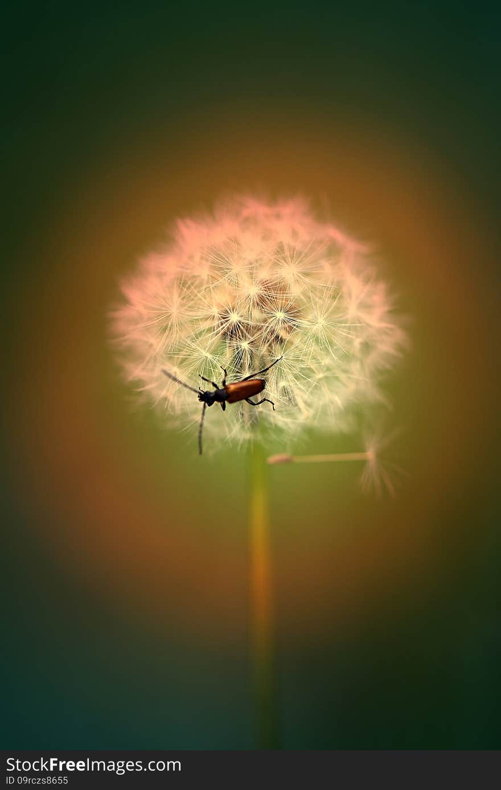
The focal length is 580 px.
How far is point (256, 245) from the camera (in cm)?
8.9
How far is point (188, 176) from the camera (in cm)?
10.7
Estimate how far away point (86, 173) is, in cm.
10.6
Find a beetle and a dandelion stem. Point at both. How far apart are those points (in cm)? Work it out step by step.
Beetle: pixel (227, 392), depth ≈ 7.8 cm
Dandelion stem: pixel (262, 608), depth ≈ 9.1 cm
Difference across the image ≈ 3.4 cm
Depth difference = 9.1 − 7.8 = 1.3 cm
Distance = √(difference across the image² + depth difference²) = √(3.4² + 1.3²) = 3.6 cm
